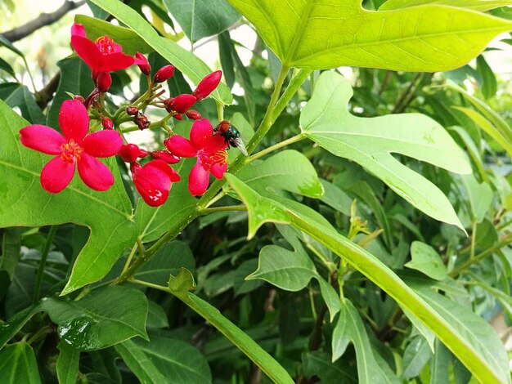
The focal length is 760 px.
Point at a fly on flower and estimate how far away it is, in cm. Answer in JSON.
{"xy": [231, 136], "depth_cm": 19.6}
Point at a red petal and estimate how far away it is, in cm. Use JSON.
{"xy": [42, 139], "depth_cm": 17.8}
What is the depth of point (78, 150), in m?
0.183
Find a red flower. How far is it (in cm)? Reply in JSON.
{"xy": [73, 149], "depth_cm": 18.2}
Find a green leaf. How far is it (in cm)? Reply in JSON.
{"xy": [384, 144], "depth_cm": 22.3}
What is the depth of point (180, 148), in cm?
19.6
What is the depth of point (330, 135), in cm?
21.5
